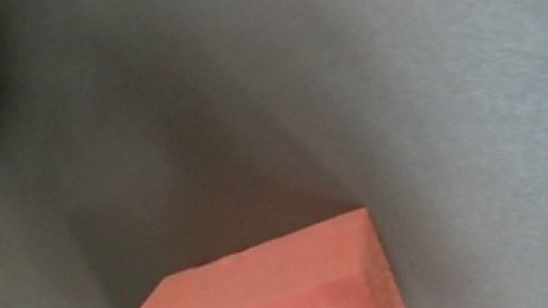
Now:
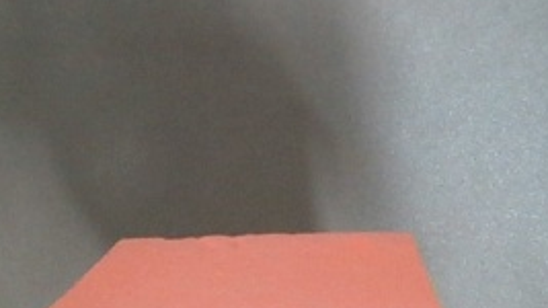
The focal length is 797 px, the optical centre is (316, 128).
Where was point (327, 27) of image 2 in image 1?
[445, 143]
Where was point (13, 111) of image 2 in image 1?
out of view
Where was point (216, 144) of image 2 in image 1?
hidden
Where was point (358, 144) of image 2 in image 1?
[517, 257]
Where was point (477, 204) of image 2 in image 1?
out of view
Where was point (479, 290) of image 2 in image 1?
out of view
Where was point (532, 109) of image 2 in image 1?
out of view
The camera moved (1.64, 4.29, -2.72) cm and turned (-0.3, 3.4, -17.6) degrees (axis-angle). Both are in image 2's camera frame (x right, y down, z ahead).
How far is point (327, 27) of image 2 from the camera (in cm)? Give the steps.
Same point in image 1: (445, 143)
Lens distortion: small
Without the rotation = (445, 143) rotated by (0.3, -3.4, 17.6) degrees = (388, 170)
Disparity in y = 170 - 27 = 143 px
Pixels from centre = 170 - 128 = 42 px
Depth = (focal length * move down - pixels from centre * move ahead) / disparity = (797 * 4.29 - 42 * (-2.72)) / 143 = (3419.13 - (-114.24)) / 143 = 3533.37 / 143 = 24.7 cm
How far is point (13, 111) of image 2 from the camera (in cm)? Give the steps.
Same point in image 1: out of view, so can't triangulate
Estimated depth: about 25.2 cm
